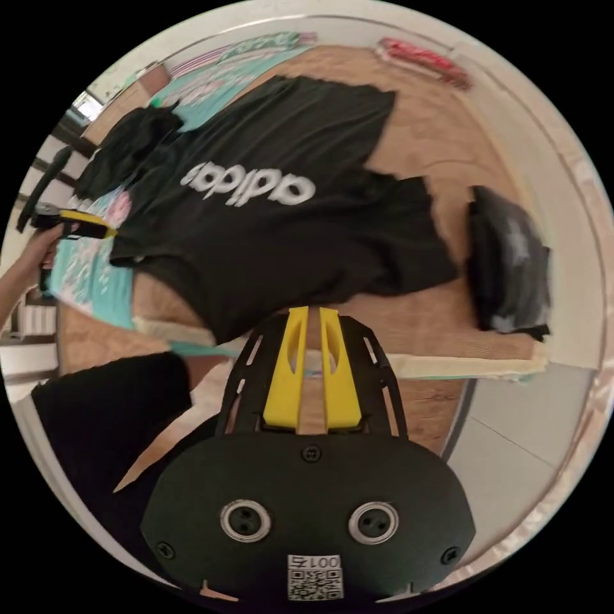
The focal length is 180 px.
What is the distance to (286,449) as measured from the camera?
4.5cm

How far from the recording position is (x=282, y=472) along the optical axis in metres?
0.039

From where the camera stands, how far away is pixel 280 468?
0.040m

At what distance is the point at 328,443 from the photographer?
4.6 cm
